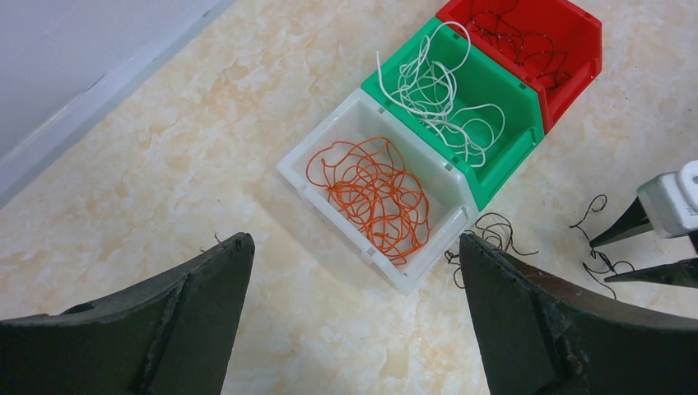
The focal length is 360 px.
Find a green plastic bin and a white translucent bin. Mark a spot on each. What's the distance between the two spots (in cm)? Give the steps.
Green plastic bin: pixel (488, 85), depth ≈ 39.6 cm
White translucent bin: pixel (360, 121), depth ≈ 39.2 cm
Difference across the image ≈ 14.9 cm
Depth difference = 39.6 − 39.2 = 0.4 cm
Distance = √(difference across the image² + depth difference²) = √(14.9² + 0.4²) = 14.9 cm
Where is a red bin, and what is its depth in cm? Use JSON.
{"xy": [539, 34], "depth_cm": 44.0}
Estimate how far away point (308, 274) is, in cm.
39.7
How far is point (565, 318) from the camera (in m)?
0.07
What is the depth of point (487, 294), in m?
0.12
